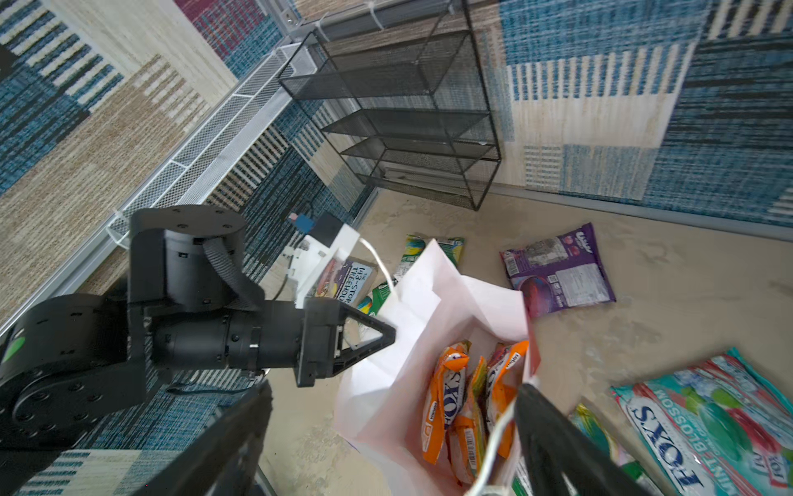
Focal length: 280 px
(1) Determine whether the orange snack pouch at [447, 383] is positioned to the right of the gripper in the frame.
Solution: Yep
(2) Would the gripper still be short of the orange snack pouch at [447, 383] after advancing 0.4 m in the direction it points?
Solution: Nope
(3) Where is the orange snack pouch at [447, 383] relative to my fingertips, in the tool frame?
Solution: Right 0.077 m / down 0.234 m / forward 0.193 m
